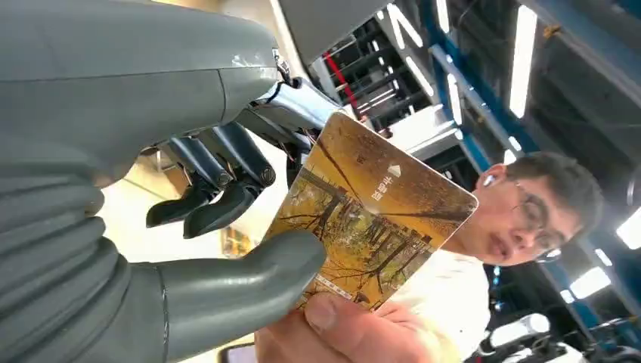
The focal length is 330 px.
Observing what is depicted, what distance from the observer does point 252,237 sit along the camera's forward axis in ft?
1.908
